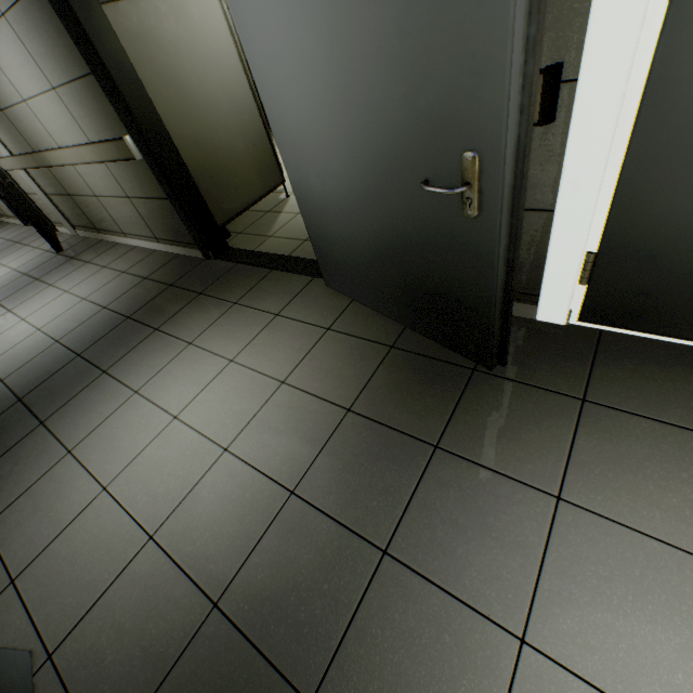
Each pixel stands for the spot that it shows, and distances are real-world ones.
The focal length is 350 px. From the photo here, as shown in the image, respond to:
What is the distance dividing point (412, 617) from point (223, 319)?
7.58ft

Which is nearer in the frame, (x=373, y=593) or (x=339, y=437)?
(x=373, y=593)

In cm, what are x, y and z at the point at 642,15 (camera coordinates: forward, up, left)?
(105, 100, -90)

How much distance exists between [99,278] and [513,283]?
4.45 metres

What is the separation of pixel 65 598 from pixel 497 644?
1795 millimetres

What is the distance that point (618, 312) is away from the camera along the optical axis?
5.65ft

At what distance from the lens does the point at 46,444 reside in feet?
7.47

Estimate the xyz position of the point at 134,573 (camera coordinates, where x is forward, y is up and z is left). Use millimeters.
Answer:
(1545, -1011, 944)

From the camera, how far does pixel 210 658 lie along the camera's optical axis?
1.26m

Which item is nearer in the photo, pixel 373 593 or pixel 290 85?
pixel 373 593

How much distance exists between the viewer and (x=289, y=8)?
1357mm

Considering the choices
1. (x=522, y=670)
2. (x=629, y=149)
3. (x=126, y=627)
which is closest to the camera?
(x=522, y=670)

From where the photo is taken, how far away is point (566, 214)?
154cm

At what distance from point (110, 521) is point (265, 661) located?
108cm

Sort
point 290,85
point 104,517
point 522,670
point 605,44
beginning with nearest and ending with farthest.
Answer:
point 522,670 → point 605,44 → point 290,85 → point 104,517

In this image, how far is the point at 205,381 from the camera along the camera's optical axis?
7.63 ft

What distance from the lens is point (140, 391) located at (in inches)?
95.3

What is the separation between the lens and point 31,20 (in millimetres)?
2594

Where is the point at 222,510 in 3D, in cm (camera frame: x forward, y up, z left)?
(165, -78, 59)

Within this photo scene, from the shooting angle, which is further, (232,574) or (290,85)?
(290,85)

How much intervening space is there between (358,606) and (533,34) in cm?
184

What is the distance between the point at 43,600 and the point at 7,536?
548mm

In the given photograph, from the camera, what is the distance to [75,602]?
152cm
